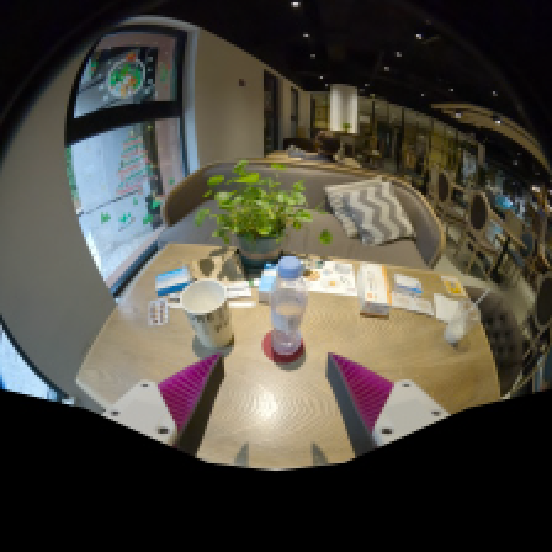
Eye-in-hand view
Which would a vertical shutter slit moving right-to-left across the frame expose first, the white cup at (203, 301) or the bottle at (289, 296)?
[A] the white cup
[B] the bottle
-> [B] the bottle
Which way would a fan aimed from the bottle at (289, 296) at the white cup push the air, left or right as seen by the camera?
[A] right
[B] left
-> [B] left
